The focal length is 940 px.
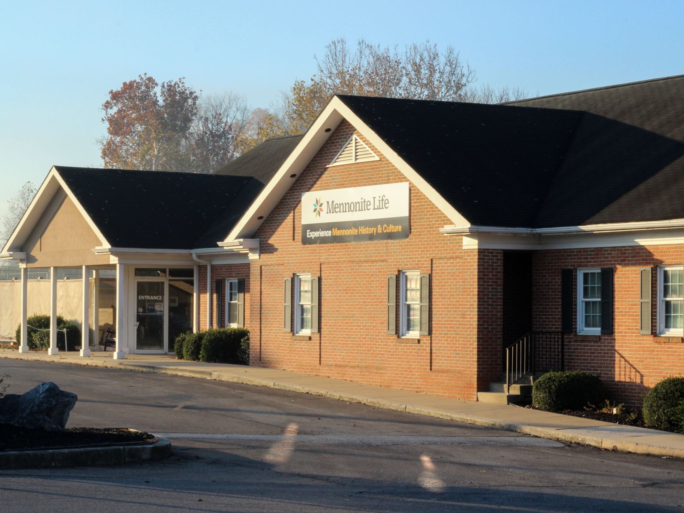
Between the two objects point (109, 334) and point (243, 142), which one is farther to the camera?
point (243, 142)

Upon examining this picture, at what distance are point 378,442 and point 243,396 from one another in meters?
6.09

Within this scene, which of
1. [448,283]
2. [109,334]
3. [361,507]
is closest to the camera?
[361,507]

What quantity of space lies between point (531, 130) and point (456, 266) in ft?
17.2

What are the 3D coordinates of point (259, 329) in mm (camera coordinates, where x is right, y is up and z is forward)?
(-2209, -1945, 25120)

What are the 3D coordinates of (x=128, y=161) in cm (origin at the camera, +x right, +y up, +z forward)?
(-1787, 794, 7871)

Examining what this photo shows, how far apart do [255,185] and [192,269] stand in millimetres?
3916

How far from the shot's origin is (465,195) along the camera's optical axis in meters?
19.5

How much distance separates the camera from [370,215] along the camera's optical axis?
2181cm

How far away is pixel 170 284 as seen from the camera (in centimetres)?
3013

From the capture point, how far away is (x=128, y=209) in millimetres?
29571

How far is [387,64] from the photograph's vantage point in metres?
55.6

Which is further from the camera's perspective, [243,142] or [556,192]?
[243,142]

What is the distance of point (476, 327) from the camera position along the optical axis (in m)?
18.9

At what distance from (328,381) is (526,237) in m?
5.76

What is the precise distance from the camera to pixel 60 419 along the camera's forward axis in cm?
1322

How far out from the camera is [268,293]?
24825mm

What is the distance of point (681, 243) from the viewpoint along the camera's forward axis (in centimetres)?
1699

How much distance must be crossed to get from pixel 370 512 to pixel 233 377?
44.8 ft

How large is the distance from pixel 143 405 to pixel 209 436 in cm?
401

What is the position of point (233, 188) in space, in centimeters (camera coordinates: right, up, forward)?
(-378, 236, 3273)

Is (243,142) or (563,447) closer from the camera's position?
(563,447)

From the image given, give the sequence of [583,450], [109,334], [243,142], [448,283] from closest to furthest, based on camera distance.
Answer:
[583,450], [448,283], [109,334], [243,142]
